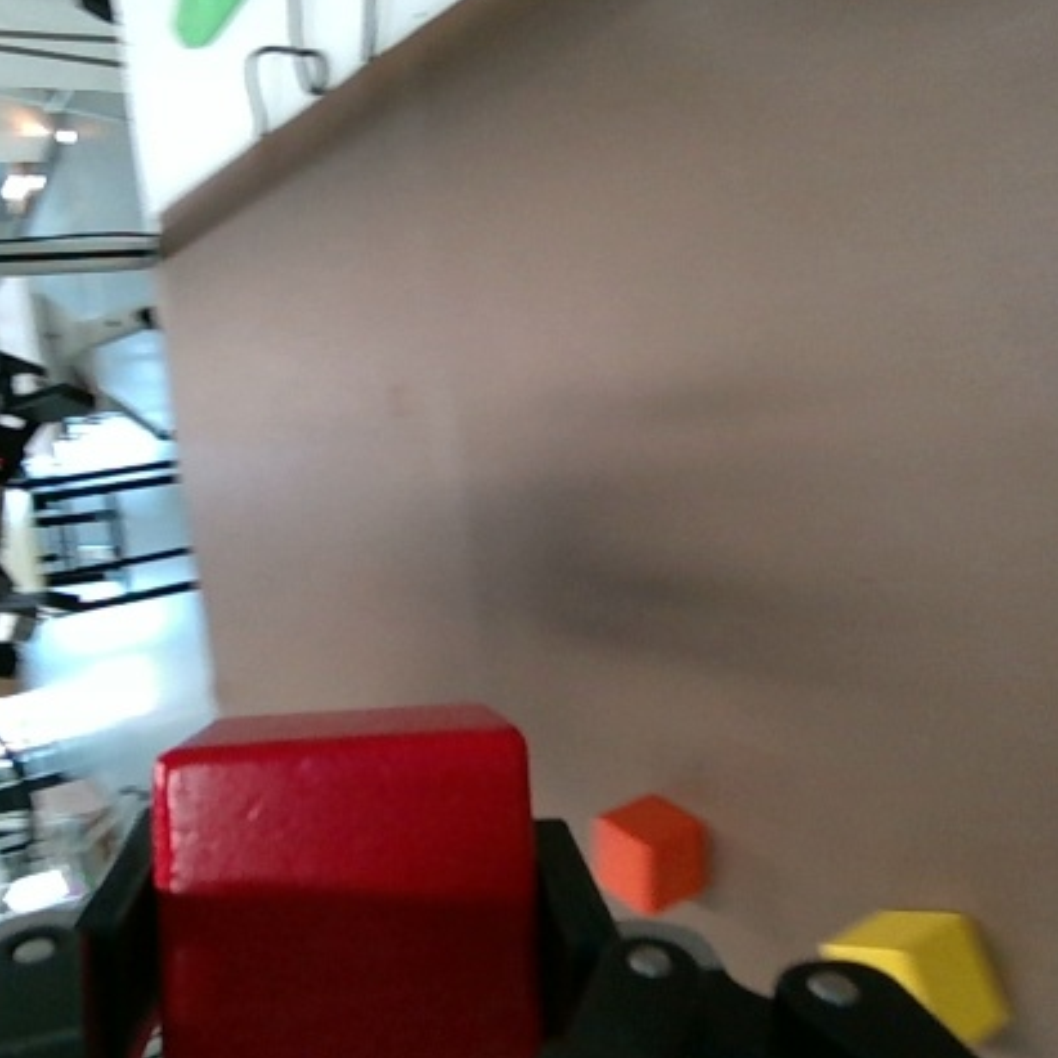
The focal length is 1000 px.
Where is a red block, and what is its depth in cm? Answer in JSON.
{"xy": [341, 853], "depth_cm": 13.3}
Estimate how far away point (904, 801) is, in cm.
49.4
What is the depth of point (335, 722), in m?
0.152
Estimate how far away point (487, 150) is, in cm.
70.9
